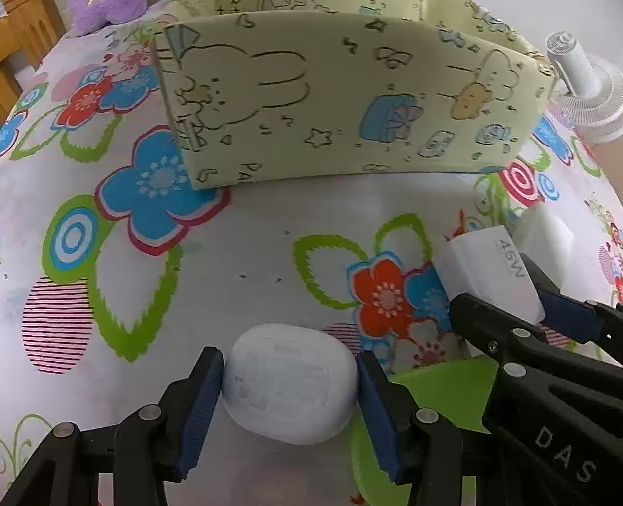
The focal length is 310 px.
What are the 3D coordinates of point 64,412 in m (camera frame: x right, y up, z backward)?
(-0.124, -0.079, -0.100)

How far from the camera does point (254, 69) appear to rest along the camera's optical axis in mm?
94

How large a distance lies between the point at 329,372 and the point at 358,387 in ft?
0.046

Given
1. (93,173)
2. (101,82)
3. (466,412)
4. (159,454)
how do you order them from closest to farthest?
1. (159,454)
2. (466,412)
3. (93,173)
4. (101,82)

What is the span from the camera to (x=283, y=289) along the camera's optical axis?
141mm

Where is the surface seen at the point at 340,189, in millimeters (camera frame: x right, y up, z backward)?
(16, 35, -167)

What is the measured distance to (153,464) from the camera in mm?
51

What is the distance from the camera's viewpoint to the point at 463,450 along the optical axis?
0.198 ft

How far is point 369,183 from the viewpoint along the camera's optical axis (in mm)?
172

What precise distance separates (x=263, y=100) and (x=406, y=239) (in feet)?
0.330

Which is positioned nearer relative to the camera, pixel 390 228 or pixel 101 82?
pixel 390 228

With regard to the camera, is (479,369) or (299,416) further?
(479,369)

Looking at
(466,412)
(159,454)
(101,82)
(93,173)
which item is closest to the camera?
(159,454)

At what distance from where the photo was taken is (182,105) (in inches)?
4.01

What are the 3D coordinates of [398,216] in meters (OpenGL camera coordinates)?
(0.049, 0.021, -0.165)

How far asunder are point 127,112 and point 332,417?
0.239 meters

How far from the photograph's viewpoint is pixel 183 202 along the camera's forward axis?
15.4 cm

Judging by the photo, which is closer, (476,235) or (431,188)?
(476,235)

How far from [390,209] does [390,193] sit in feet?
0.037

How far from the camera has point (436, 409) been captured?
0.119 m

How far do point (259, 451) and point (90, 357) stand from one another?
9.4 centimetres

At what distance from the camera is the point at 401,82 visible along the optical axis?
0.356 feet

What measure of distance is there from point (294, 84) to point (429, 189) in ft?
0.361
